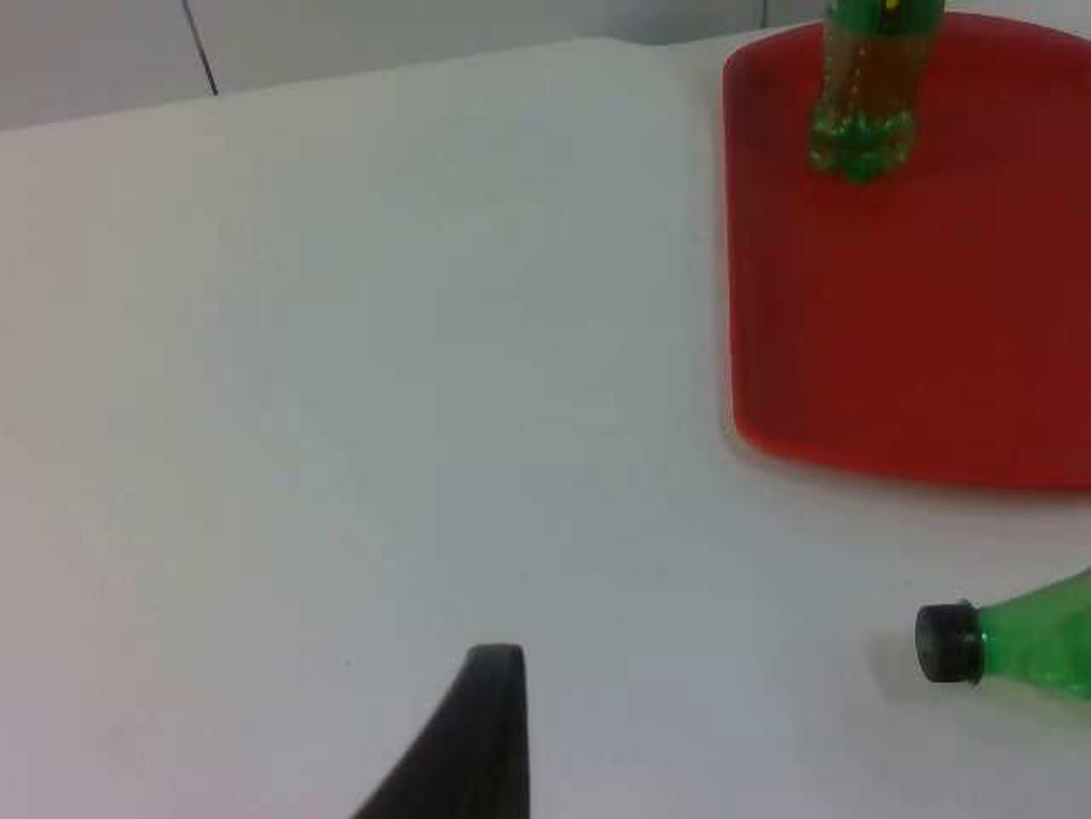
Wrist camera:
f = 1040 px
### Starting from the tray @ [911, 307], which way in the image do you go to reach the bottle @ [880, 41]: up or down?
Up

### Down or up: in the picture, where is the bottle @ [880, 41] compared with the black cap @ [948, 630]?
Up

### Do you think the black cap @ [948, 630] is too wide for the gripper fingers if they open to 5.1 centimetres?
No

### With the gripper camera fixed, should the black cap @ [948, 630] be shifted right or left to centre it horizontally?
Left

